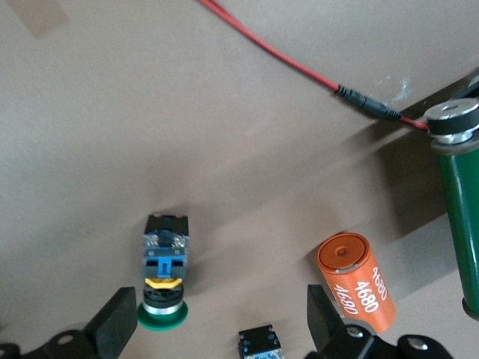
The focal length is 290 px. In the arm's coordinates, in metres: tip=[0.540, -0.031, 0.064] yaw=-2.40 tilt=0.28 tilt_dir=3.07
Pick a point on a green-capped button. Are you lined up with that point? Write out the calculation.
Green-capped button: at (165, 277)
Spot straight below the gripper: (210, 234)
Gap right in the picture ≈ -0.035 m
Gap up in the picture ≈ -0.010 m
Picture right, in the arm's axes = (cos(yaw), sin(yaw)) = (cos(-2.40), sin(-2.40)) = (-0.737, -0.675)
Picture up, in the arm's axes = (-sin(yaw), cos(yaw)) = (0.675, -0.737)
Move = gap right · picture right + gap up · picture up = -0.035 · (-0.737, -0.675) + (-0.010) · (0.675, -0.737) = (0.019, 0.031) m
Target = tip + move = (0.540, -0.031) + (0.019, 0.031) = (0.559, 0.000) m
Length of the move = √(0.019² + 0.031²) = 0.036 m
Lined up (within 0.02 m)? 0.036 ≥ 0.02, so no
